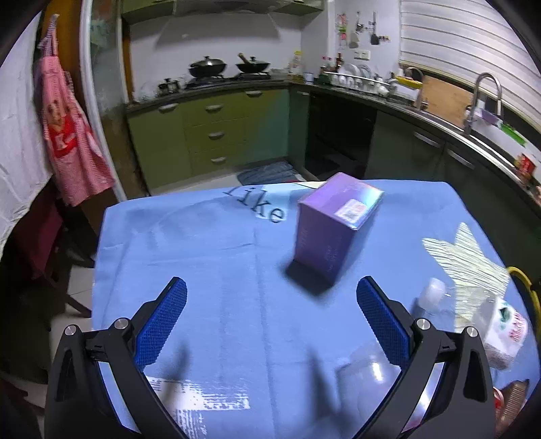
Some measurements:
Query: What margin of depth does point (195,241) have over the purple box at (333,226)?
[A] 16 cm [B] 8 cm
Result: [B]
Query: How far into the scene is point (174,157), counting from the camera?
[A] 81 cm [B] 46 cm [C] 142 cm
Result: [C]
Query: What's the distance from my viewpoint to the blue cloth at (203,256)?
[A] 22 cm [B] 11 cm
Result: [A]
Query: Give me the range from the camera to point (200,254).
[A] 11 cm [B] 22 cm
Result: [B]
